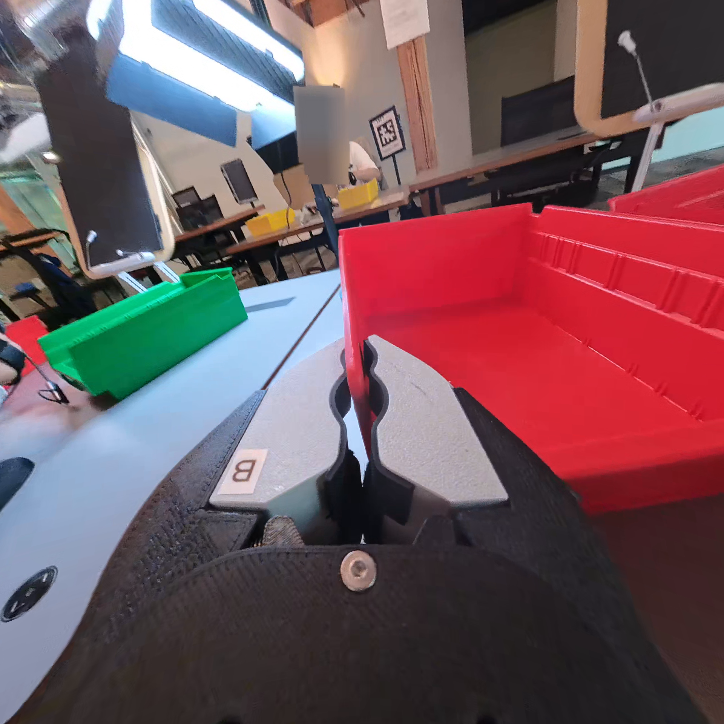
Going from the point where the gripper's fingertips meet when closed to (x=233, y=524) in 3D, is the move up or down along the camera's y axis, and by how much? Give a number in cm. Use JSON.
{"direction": "down", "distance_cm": 4.2}

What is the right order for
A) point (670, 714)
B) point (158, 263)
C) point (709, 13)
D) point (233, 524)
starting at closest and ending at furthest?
point (670, 714)
point (233, 524)
point (709, 13)
point (158, 263)

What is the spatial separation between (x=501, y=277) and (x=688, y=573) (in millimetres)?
293

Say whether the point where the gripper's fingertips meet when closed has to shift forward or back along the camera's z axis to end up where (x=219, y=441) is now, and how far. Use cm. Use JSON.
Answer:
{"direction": "back", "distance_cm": 6.6}

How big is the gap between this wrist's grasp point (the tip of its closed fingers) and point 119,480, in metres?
0.325

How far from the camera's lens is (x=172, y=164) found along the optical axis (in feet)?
15.367

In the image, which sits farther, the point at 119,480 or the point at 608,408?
the point at 119,480

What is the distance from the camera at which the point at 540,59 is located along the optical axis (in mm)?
4705

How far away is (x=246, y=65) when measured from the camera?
0.455 metres

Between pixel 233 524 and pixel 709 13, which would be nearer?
pixel 233 524

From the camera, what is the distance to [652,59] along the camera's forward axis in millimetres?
355

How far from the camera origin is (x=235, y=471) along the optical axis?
70 mm

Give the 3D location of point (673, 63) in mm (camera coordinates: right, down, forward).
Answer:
(359, -344, 351)

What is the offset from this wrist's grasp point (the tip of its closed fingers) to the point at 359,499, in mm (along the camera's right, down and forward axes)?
(-1, 91, 37)

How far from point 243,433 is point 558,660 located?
7.3 centimetres

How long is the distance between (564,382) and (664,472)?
0.131m

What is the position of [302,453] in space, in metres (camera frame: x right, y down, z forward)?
(-0.014, 0.022, 0.074)

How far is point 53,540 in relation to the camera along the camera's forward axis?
26.8 cm

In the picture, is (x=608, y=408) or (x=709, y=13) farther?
(x=709, y=13)

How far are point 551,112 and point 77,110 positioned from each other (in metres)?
2.372

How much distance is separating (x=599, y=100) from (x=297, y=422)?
1.842 feet

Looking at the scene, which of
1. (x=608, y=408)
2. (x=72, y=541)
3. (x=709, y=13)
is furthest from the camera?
(x=709, y=13)

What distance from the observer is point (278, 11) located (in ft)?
13.468

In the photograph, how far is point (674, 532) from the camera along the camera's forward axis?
158 mm

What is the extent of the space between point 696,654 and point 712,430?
9.4cm

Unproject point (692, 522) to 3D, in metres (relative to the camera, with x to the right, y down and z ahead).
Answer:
(0.174, 0.084, 0.160)

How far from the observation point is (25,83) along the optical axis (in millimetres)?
3419
